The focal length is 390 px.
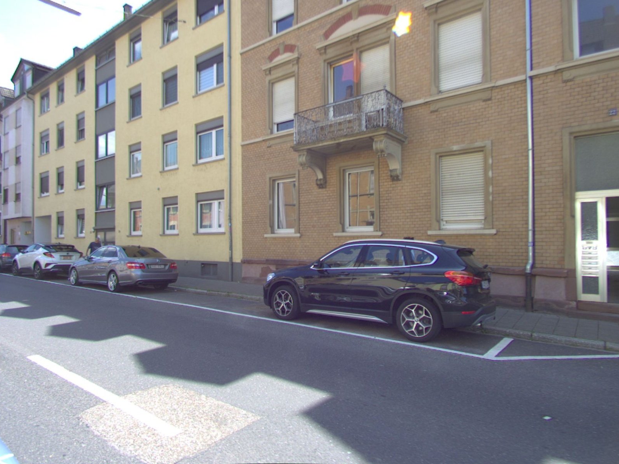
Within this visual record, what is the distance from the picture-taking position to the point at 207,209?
15.6m

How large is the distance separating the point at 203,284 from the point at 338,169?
656 centimetres

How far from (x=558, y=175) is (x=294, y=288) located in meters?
5.84

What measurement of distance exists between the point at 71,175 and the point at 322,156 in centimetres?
1823

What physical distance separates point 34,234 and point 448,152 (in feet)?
91.0

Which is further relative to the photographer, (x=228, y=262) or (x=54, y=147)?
(x=54, y=147)

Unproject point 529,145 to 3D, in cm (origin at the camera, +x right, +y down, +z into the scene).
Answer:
(472, -180, 871)

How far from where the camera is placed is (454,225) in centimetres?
973

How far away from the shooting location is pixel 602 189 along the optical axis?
26.3ft

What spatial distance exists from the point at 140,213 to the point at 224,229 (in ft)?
21.8

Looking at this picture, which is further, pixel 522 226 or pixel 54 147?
pixel 54 147

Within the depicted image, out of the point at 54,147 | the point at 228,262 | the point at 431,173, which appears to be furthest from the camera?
the point at 54,147

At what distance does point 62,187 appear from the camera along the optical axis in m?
24.3

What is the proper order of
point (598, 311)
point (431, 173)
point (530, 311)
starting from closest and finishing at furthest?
point (598, 311)
point (530, 311)
point (431, 173)

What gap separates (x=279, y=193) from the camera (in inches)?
526

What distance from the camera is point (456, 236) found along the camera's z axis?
9515 millimetres

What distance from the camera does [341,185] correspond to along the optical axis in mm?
11367

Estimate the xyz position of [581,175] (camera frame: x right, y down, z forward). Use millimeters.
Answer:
(5458, -1110, 8234)

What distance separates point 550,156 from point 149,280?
10584 millimetres

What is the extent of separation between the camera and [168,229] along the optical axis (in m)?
17.0

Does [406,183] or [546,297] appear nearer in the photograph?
[546,297]

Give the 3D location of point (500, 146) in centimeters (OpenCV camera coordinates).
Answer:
(426, -186, 901)

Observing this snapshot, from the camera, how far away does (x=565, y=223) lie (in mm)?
8214
